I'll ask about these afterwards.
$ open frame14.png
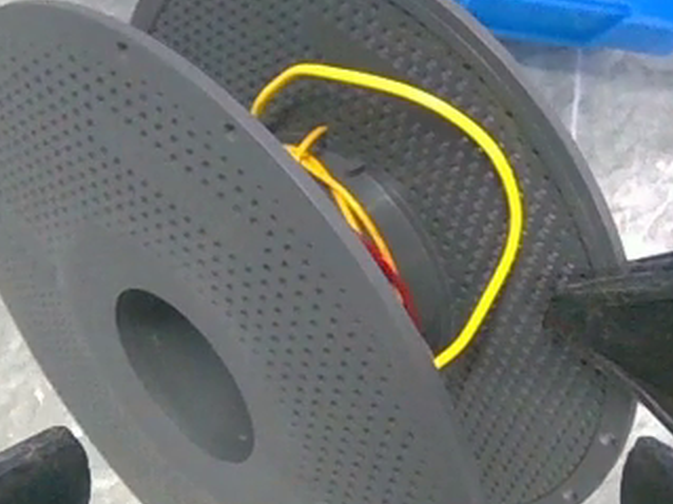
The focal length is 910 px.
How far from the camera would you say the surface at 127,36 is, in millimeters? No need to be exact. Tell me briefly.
171 mm, roughly.
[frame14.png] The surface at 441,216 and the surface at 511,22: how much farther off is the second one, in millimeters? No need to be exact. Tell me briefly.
Around 166 mm, I think.
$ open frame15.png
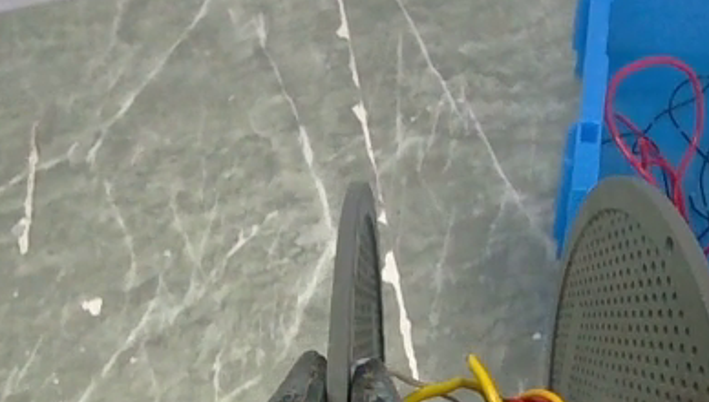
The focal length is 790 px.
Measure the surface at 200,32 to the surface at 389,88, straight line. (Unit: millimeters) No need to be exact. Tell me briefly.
Close to 151 mm.
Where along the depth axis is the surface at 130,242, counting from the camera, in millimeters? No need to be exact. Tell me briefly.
493 mm, roughly.
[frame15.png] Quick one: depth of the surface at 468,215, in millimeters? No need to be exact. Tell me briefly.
About 474 mm from the camera.
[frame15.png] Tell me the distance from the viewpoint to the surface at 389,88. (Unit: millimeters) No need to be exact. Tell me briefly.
Looks like 535 mm.
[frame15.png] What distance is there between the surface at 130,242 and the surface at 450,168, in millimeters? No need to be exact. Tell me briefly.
Roughly 203 mm in a straight line.
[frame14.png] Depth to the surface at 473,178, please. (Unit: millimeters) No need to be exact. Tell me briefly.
Somewhere near 220 mm.
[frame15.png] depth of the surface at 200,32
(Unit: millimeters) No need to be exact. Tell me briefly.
I'd estimate 586 mm.
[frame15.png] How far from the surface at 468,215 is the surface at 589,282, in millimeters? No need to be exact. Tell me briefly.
About 281 mm.
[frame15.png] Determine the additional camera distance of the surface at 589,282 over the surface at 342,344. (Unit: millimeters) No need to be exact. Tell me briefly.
59 mm farther.
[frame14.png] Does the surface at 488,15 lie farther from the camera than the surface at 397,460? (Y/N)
Y
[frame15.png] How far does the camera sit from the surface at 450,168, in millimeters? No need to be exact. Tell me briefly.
Somewhere near 493 mm.
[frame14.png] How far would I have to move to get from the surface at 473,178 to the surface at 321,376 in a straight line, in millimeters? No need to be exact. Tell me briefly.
About 68 mm, straight-line.
